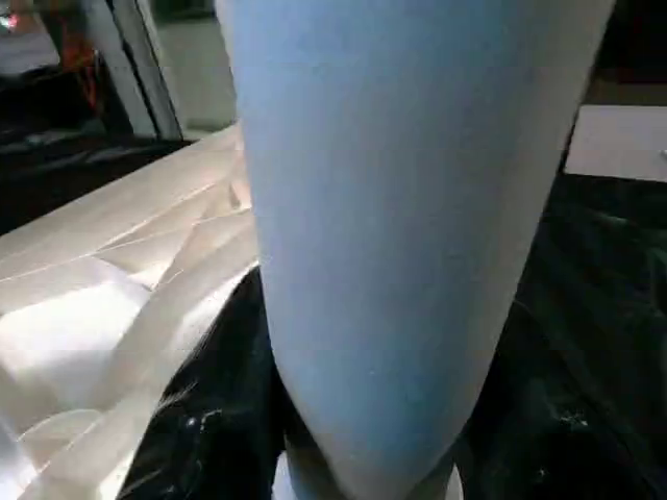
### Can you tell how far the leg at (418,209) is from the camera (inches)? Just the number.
1.9

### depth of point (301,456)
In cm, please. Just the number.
7.9

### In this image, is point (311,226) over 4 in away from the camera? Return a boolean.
False

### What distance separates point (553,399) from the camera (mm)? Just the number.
62

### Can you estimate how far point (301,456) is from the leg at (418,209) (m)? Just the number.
0.057

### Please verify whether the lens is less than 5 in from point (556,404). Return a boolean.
True

